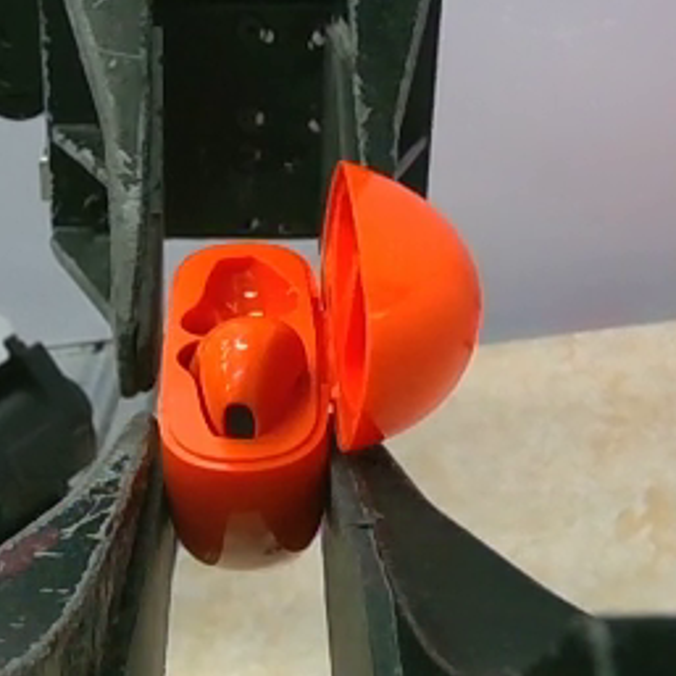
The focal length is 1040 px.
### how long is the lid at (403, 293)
Approx. 1.1 inches.

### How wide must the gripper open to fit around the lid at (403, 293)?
Approx. 0.7 inches.

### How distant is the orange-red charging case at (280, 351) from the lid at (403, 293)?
Approx. 0.6 inches.

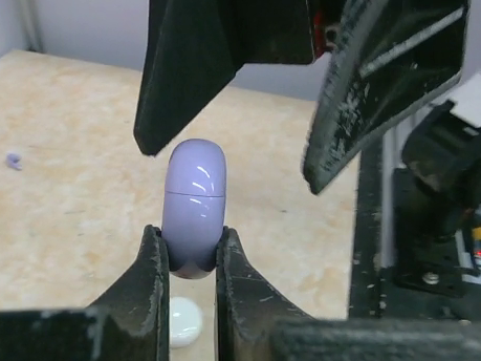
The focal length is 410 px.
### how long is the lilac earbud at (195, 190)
Approx. 1.8 inches.

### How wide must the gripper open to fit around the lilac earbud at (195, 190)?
Approx. 0.8 inches.

